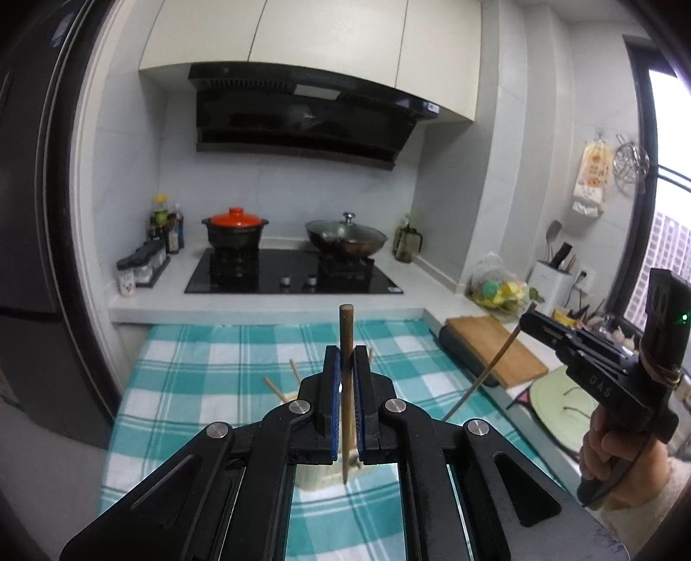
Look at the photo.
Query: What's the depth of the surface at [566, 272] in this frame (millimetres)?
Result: Its depth is about 728 millimetres.
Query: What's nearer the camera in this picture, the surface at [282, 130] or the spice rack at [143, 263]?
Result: Pretty sure it's the spice rack at [143, 263].
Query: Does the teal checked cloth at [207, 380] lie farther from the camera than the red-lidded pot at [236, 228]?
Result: No
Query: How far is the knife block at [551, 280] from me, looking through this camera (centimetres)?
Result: The depth is 74.5 centimetres.
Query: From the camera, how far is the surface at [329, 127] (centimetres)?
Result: It's about 89.5 centimetres away.
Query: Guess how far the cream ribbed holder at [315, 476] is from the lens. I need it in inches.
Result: Roughly 11.8 inches.
